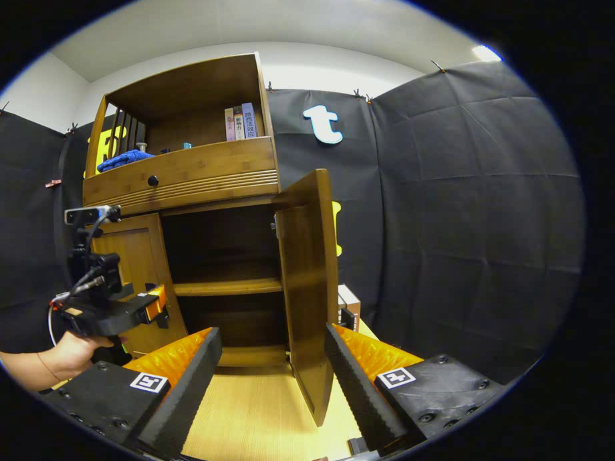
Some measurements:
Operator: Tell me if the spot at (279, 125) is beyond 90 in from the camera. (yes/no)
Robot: no
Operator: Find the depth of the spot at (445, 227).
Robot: 32.6 in
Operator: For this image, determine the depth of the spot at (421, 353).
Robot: 33.9 in
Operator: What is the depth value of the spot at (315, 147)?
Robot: 40.6 in
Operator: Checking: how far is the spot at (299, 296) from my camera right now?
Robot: 12.2 in
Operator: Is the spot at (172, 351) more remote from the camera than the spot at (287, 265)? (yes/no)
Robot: no
